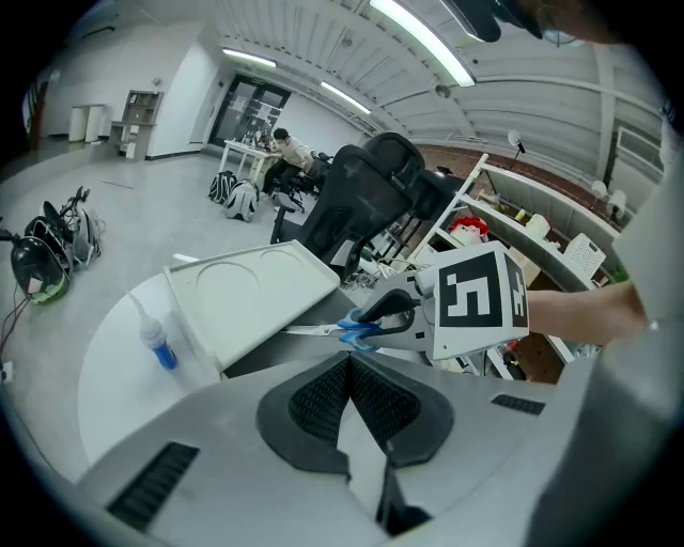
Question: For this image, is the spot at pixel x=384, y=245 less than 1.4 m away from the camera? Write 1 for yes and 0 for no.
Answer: 0

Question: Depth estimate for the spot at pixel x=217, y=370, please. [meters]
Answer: 0.108 m

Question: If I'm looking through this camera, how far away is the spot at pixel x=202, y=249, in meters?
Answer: 1.038 m

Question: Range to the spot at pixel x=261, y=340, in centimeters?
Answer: 15.5 cm

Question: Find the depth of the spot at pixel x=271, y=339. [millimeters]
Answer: 218 mm

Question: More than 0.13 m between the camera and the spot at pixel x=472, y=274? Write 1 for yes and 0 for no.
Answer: 0

